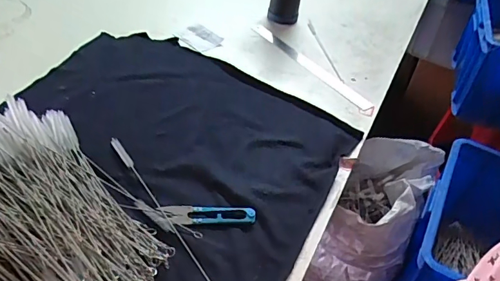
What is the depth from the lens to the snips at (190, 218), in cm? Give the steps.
Edges: (162, 212), (256, 212)
True span across the view ≈ 11.7 cm
Apparent span = 256 - 162 = 94 px
Focal length ≈ 420 px
Depth = focal length · true span / apparent span = 420 · 11.7 / 94 = 52.3 cm
